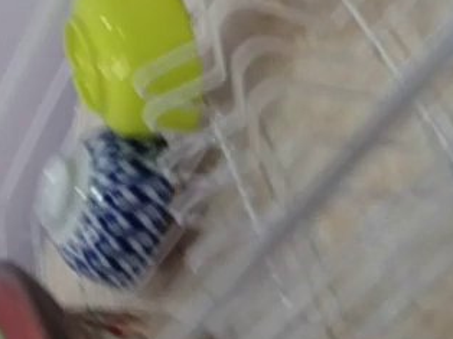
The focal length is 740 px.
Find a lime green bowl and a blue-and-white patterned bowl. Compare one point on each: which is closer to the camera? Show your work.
Lime green bowl: pixel (130, 36), depth ≈ 38.2 cm
Blue-and-white patterned bowl: pixel (110, 208), depth ≈ 44.7 cm
Compare the depths: 38.2 < 44.7
Closer: lime green bowl
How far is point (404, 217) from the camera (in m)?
0.322
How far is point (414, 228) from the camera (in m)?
0.315
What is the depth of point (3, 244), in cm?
73.0
